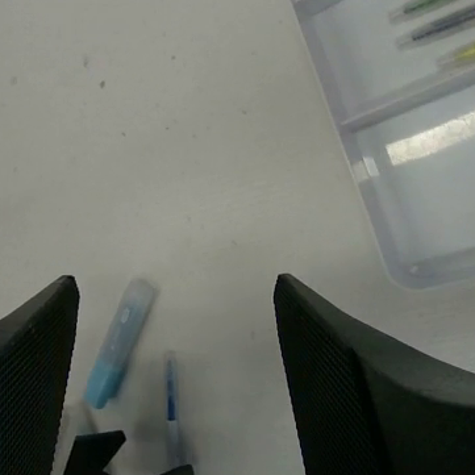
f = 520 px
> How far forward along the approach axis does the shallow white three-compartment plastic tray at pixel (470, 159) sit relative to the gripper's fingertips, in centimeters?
The forward distance from the fingertips along the gripper's pointing direction to the shallow white three-compartment plastic tray at pixel (470, 159) is 12.7 centimeters.
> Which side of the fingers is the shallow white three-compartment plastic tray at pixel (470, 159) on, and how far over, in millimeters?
The arm's lateral step to align the jaws with the shallow white three-compartment plastic tray at pixel (470, 159) is 165 millimeters to the right.
